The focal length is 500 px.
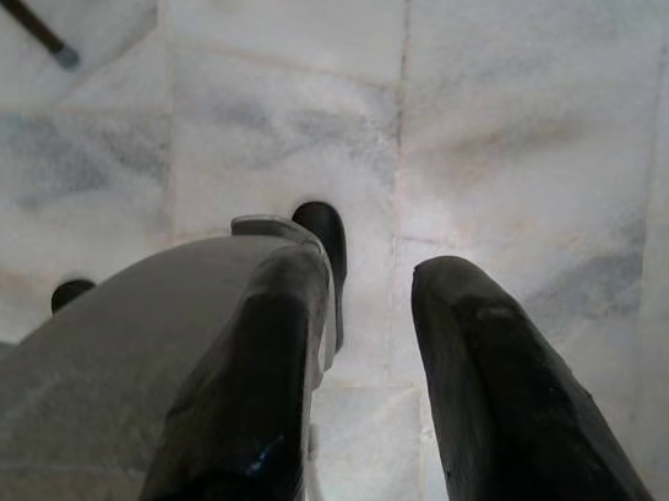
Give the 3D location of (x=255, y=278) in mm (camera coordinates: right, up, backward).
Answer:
(-13, -5, -80)

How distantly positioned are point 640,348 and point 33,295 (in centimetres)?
78.7

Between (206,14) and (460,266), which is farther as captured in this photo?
(206,14)

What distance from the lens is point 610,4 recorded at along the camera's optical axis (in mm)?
602

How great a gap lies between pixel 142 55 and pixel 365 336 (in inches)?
17.62

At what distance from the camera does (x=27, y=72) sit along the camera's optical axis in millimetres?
609

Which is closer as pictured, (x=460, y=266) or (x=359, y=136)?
(x=460, y=266)

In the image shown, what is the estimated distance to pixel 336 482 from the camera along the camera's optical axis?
653mm

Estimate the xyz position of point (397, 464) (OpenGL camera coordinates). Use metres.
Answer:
(0.082, -0.280, -0.650)

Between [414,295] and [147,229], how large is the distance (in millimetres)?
587

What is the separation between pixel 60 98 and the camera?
0.611m

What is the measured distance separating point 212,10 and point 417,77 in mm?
264

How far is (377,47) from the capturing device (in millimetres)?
605

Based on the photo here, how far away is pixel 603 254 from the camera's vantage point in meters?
0.631

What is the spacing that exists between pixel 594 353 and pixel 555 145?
273 millimetres

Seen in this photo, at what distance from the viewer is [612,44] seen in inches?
23.89

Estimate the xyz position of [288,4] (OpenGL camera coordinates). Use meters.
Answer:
(-0.057, 0.301, -0.600)

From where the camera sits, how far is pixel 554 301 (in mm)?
633

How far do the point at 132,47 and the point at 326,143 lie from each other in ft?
0.874

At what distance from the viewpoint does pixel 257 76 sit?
0.608m
